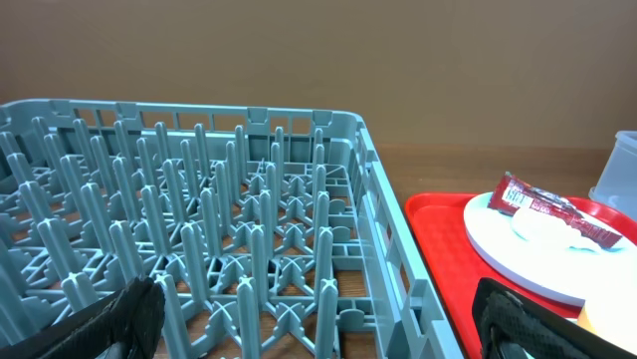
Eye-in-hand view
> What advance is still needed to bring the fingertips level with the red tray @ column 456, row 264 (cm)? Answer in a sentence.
The remaining forward travel before the fingers are even with the red tray @ column 456, row 264 is 20 centimeters.
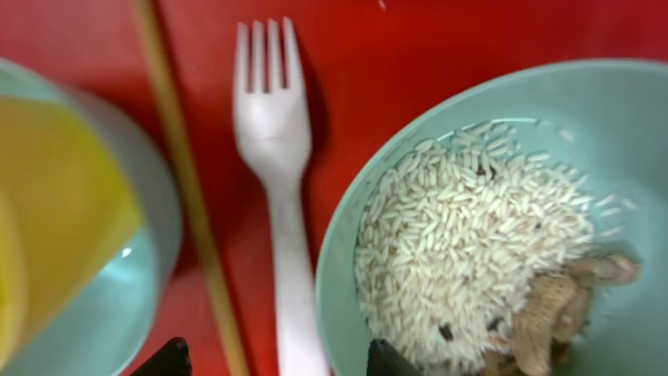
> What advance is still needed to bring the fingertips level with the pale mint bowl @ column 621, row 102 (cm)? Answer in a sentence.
The remaining forward travel before the fingers are even with the pale mint bowl @ column 621, row 102 is 3 centimeters.
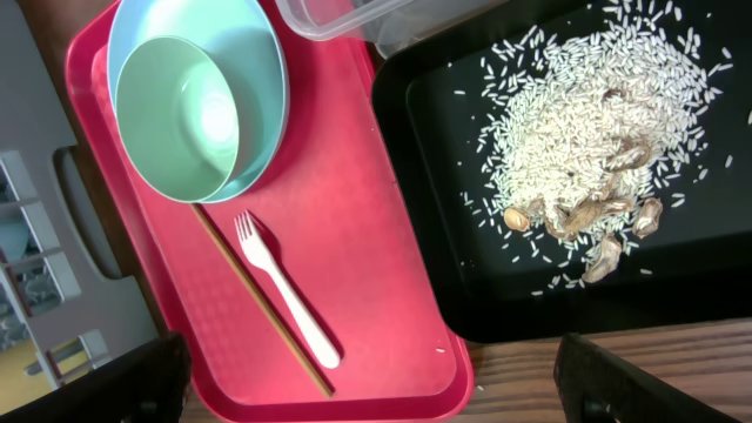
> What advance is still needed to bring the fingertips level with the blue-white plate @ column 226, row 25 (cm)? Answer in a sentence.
The remaining forward travel before the fingers are even with the blue-white plate @ column 226, row 25 is 25 centimeters.
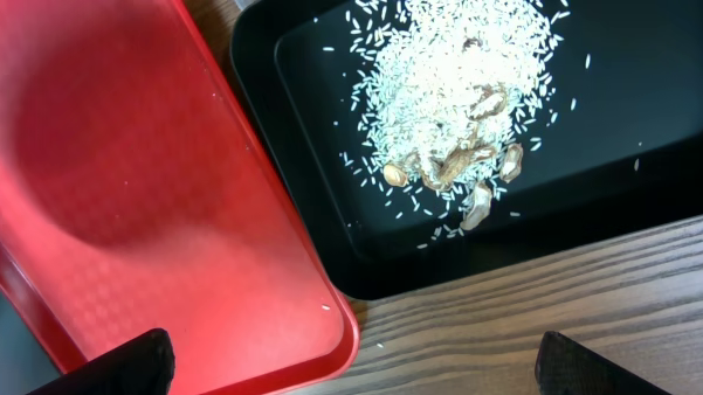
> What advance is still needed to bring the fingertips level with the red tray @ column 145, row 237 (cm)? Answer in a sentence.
The remaining forward travel before the fingers are even with the red tray @ column 145, row 237 is 20 centimeters.
